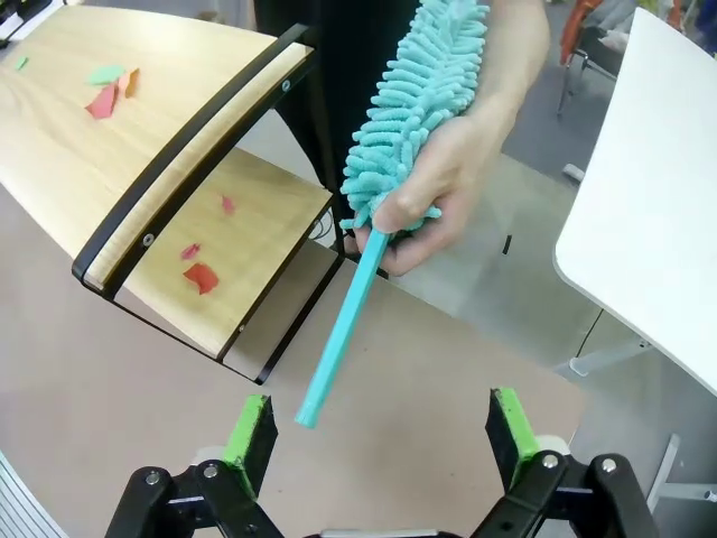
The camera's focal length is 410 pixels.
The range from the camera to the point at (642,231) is 50.7 centimetres.
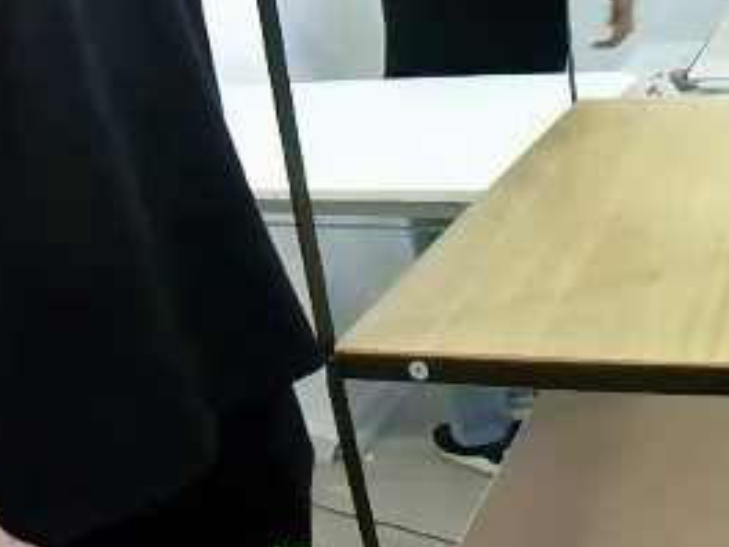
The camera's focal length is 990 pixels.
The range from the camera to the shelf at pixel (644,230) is 43.5 centimetres.
